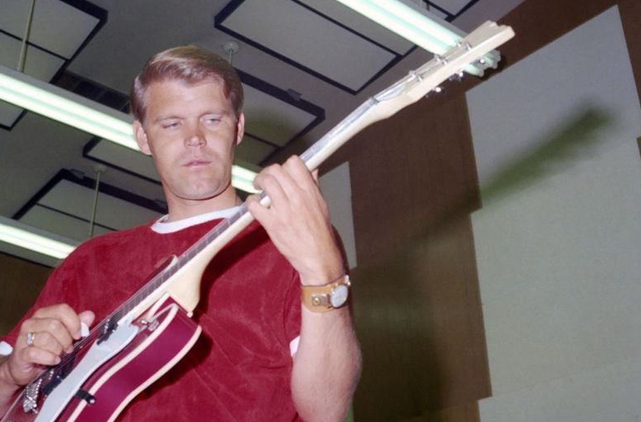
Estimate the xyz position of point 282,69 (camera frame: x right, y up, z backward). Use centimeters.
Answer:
(-23, 85, -530)

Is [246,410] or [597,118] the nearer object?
[246,410]

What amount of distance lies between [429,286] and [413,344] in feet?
1.08

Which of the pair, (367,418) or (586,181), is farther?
(367,418)

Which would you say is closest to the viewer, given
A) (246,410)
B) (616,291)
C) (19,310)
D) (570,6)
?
(246,410)

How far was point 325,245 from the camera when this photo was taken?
131 centimetres

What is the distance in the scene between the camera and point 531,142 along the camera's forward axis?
4580mm

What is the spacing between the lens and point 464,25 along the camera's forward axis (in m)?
5.02

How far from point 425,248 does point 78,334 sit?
3.69m

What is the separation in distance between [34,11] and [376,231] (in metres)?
2.36

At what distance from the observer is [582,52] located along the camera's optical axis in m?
4.50

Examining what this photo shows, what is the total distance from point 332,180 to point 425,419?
2059 millimetres

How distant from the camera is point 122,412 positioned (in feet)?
4.42

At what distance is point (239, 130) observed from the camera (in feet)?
5.89

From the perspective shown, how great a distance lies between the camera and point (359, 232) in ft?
18.5

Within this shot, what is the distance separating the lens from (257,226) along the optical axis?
1556 mm

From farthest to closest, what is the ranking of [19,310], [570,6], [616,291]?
[19,310], [570,6], [616,291]

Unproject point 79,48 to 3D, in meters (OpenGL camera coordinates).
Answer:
(-1.39, 0.94, -5.08)

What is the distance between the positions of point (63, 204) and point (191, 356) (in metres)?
5.26

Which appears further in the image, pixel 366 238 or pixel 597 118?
pixel 366 238

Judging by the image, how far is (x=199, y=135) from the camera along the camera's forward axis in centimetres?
167

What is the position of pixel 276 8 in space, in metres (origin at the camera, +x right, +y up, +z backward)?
(-0.24, 1.09, -4.79)

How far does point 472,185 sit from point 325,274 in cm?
362
